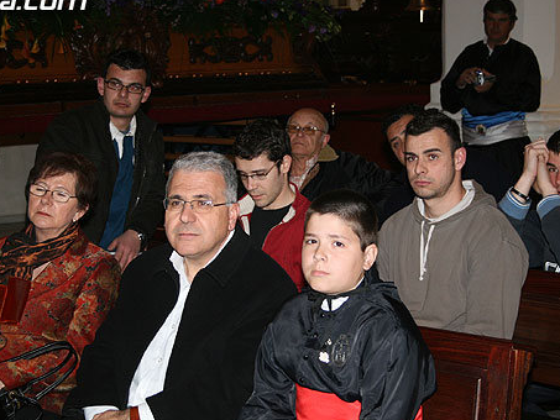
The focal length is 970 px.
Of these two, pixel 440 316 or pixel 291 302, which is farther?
pixel 440 316

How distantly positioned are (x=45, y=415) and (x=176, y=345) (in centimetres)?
63

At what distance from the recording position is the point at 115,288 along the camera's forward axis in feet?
12.4

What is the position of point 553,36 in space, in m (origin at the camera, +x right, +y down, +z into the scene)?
(2.36, -1.50, 8.38)

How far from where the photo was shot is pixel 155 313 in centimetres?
345

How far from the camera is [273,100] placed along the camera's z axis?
898 centimetres

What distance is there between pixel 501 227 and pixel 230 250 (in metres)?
1.06

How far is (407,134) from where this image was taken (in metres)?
3.98

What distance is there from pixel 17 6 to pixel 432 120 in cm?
429

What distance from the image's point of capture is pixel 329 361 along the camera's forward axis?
2896mm

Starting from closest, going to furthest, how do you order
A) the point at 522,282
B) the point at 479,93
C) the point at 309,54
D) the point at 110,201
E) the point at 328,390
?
the point at 328,390 → the point at 522,282 → the point at 110,201 → the point at 479,93 → the point at 309,54

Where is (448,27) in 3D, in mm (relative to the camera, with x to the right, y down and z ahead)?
(1521, -1648, 8791)

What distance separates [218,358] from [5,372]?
829 millimetres

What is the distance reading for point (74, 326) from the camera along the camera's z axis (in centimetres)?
366

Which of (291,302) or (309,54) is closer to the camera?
(291,302)

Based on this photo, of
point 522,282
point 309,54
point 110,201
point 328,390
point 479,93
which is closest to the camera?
point 328,390

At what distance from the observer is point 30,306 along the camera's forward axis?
365 centimetres

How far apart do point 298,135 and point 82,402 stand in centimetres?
252

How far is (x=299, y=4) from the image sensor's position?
349 inches

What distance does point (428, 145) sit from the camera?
12.6 feet

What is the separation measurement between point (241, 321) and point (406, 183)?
2196mm

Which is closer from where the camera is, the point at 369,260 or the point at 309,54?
the point at 369,260

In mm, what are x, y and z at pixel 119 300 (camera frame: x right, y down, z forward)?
(-588, 332, 3550)
